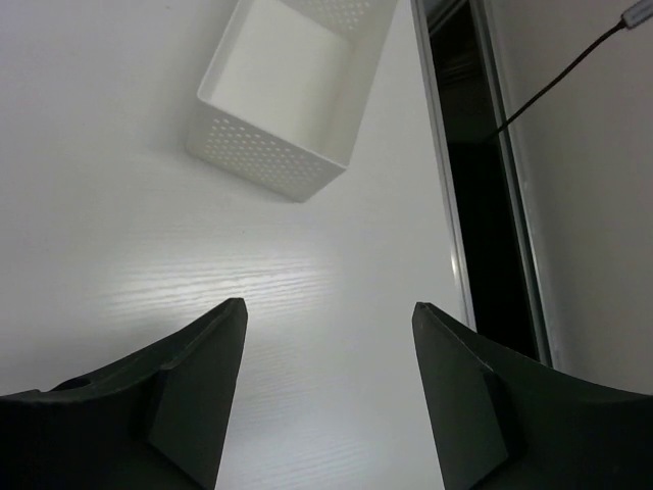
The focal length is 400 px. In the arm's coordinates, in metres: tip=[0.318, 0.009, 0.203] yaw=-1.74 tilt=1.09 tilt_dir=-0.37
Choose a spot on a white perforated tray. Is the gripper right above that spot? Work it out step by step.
White perforated tray: at (281, 91)
Spot straight below the gripper: (237, 320)
Offset right in the picture ~ 0.032 m
Offset up in the picture ~ 0.227 m
Picture right, in the arm's axes = (cos(yaw), sin(yaw)) = (cos(-1.74), sin(-1.74)) = (-0.168, -0.986)
Picture up, in the arm's axes = (-sin(yaw), cos(yaw)) = (0.986, -0.168)
Move = offset right * picture right + offset up * picture up = 0.032 * (-0.168, -0.986) + 0.227 * (0.986, -0.168) = (0.218, -0.070) m
New position = tip + move = (0.318, 0.009) + (0.218, -0.070) = (0.536, -0.061) m
Distance to move = sqrt(0.218**2 + (-0.070)**2) = 0.229 m
Lined up (within 0.02 m)? 0.229 >= 0.02, so no
